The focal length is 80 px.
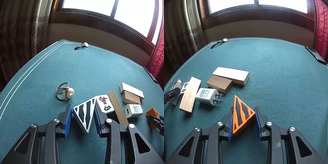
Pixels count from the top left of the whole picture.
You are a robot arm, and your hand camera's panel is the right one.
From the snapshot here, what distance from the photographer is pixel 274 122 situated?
0.108 meters

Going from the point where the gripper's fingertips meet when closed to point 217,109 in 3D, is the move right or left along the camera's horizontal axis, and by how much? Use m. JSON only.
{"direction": "left", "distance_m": 0.055}

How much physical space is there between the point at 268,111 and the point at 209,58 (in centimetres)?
30.0

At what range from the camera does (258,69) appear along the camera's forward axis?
0.201m

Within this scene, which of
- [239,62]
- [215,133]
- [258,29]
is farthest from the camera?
[258,29]

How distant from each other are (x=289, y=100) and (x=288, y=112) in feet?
0.084

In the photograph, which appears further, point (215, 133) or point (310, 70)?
point (310, 70)

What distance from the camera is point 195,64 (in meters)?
0.283

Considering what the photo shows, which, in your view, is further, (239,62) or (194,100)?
(239,62)

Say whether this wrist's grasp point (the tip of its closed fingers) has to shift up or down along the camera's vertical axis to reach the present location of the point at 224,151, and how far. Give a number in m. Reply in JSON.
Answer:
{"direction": "down", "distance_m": 0.059}

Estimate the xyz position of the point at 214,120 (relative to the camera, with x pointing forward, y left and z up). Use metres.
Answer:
(0.119, 0.056, -0.069)

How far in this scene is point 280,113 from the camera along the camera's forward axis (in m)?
0.119

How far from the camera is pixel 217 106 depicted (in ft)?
0.459

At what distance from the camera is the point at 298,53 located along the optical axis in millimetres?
268

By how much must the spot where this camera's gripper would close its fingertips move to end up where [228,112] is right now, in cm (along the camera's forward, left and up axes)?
(0.4, 3.2, -0.7)

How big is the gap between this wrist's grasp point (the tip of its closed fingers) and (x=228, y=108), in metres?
0.035

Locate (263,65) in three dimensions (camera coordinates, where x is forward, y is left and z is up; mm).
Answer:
(212, -50, 47)

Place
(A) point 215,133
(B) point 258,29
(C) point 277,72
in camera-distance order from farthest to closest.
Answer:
(B) point 258,29
(C) point 277,72
(A) point 215,133

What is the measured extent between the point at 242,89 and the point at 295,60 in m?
0.215

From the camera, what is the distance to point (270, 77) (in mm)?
177

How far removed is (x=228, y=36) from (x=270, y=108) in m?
0.717

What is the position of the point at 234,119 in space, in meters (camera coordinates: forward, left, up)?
(0.088, 0.014, -0.047)

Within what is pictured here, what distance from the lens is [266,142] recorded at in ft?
0.288

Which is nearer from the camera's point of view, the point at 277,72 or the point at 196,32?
the point at 277,72

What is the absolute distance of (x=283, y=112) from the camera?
119 mm

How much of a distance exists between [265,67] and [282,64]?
0.062 meters

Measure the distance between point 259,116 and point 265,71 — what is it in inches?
5.13
